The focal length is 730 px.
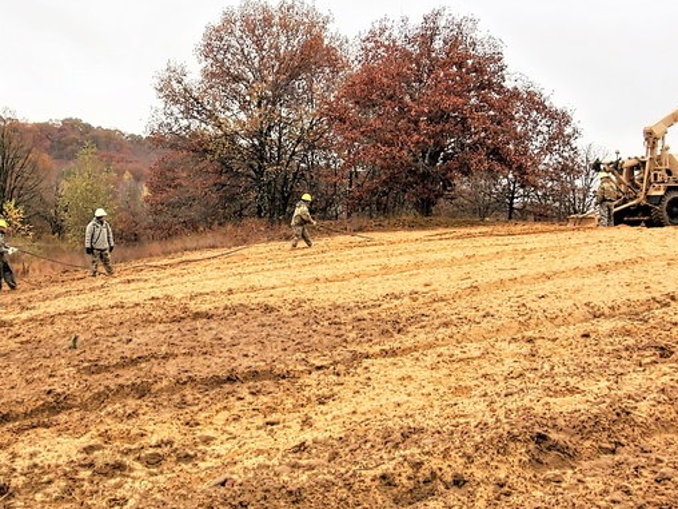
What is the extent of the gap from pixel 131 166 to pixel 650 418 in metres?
70.9

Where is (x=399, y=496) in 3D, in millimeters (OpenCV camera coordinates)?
(339, 1398, 4372)

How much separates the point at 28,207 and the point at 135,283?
37.9 m

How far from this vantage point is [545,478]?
14.9ft

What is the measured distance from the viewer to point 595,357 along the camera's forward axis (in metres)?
6.86

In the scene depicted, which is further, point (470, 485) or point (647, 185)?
point (647, 185)

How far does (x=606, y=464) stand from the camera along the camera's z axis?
471 centimetres

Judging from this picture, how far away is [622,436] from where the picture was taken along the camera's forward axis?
507 cm

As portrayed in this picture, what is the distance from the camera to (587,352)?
7029 mm

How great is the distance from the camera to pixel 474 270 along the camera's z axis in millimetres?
12414

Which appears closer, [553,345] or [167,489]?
[167,489]

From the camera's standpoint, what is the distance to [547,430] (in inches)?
200

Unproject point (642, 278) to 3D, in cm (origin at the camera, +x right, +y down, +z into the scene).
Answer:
(407, 32, 1054)

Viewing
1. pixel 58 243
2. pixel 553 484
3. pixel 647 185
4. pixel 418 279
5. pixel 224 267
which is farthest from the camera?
pixel 58 243

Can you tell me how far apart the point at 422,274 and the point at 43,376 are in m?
6.94

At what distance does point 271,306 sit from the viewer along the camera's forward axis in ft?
34.1

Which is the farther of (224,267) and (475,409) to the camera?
(224,267)

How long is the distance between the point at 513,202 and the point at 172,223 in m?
13.9

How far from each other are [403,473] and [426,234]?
618 inches

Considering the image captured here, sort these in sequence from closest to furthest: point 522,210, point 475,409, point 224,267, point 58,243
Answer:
point 475,409 < point 224,267 < point 522,210 < point 58,243

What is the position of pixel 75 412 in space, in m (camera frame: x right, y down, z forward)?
(-2.24, 1.34, 6.07)

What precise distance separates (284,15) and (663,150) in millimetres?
15303

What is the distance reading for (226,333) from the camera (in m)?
8.71
